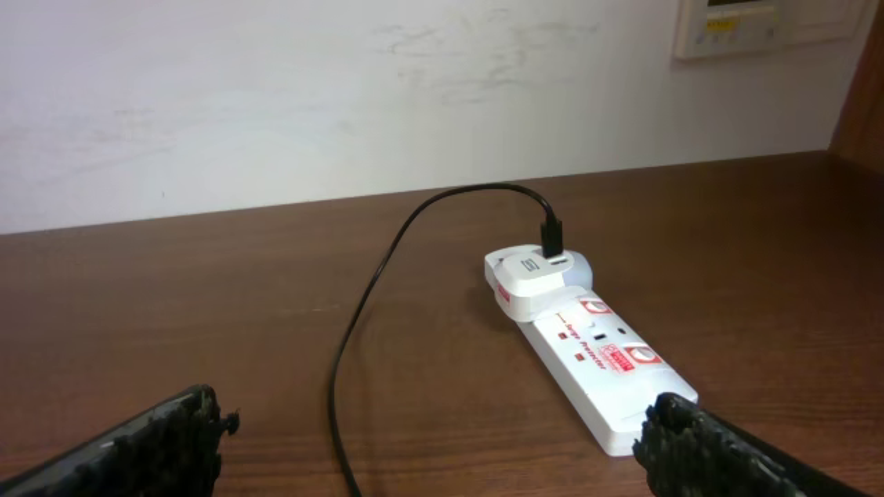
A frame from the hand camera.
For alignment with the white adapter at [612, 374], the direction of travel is right.
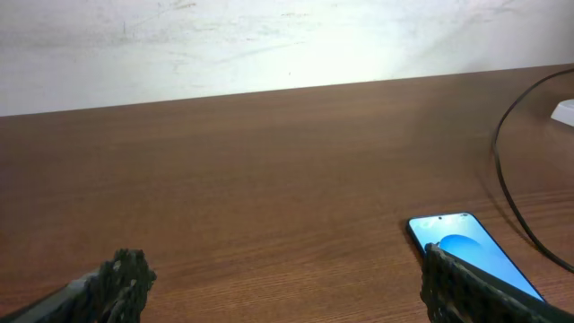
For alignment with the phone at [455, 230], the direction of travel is right.
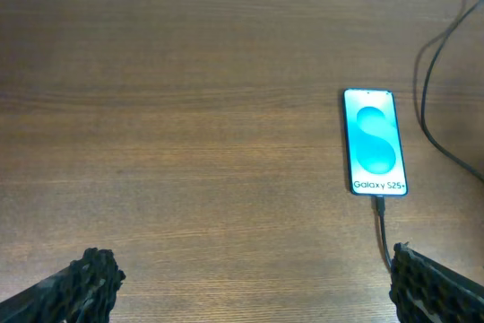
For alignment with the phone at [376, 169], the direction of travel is right.
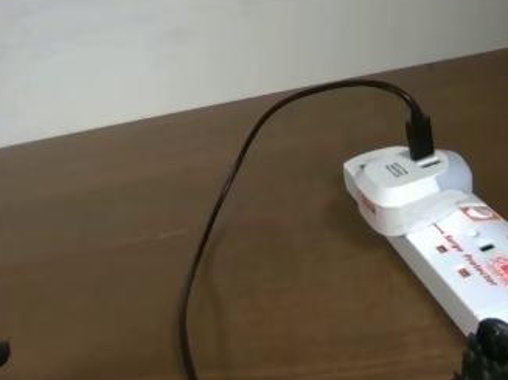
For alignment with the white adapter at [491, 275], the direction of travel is right.
